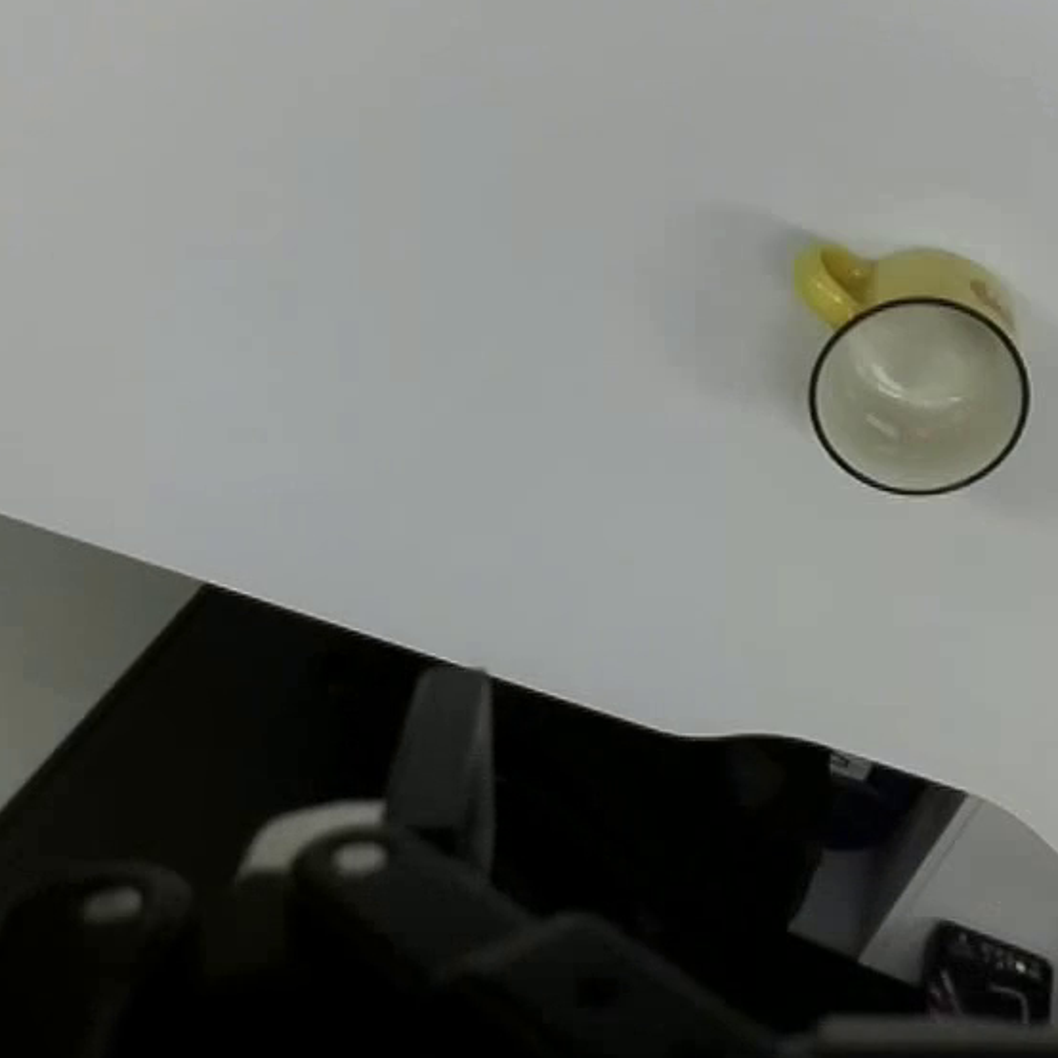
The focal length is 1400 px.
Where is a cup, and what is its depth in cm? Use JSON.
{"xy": [921, 371], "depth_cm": 68.0}
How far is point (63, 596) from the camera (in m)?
1.229
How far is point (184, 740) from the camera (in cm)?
114.7
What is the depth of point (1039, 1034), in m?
0.099
